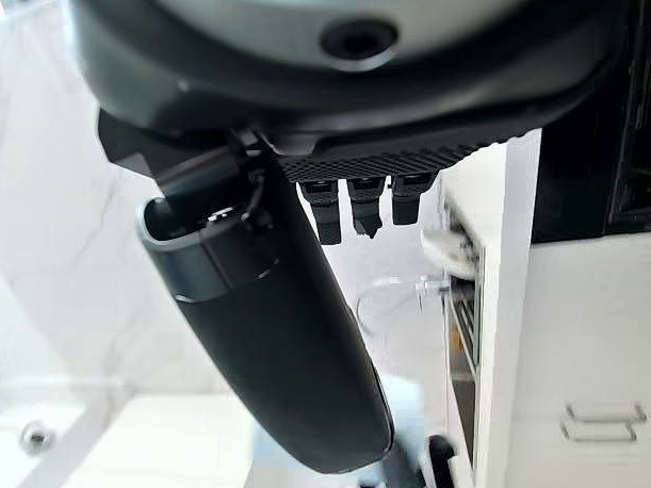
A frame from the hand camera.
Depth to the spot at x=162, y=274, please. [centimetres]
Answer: 6.0 cm
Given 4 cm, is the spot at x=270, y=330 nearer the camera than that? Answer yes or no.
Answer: no
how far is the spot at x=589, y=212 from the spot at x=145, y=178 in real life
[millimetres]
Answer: 1091 mm
